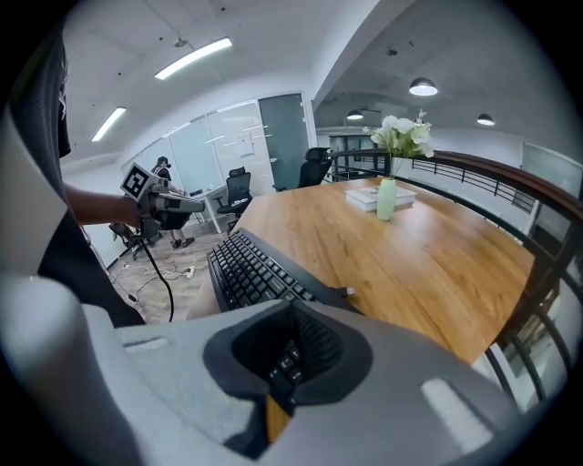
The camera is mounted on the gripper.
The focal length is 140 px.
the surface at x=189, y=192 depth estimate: 2.80 m
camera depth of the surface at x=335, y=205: 0.55 m
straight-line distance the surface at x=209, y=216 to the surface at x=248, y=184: 1.56 m
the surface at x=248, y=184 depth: 2.31 m
